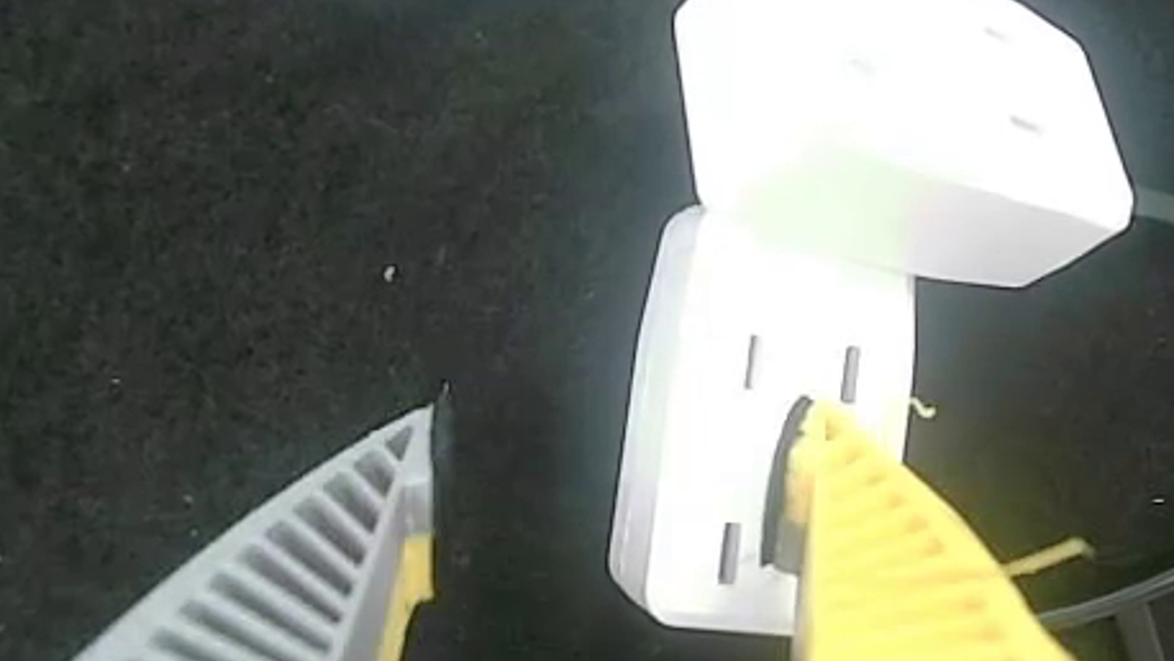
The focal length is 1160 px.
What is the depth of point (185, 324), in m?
0.142
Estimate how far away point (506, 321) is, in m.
0.149
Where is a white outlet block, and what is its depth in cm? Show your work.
Position in the image: (752, 324)
Edge pixels: (737, 632), (791, 251)
Size in pixels = √((791 − 737)² + (632 − 251)²) = 385 px
Real size ≈ 4.4 cm
Distance from the camera = focal length × real size ÷ size in pixels = 1160 × 4.4 ÷ 385 = 13.3 cm
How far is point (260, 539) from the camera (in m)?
0.104
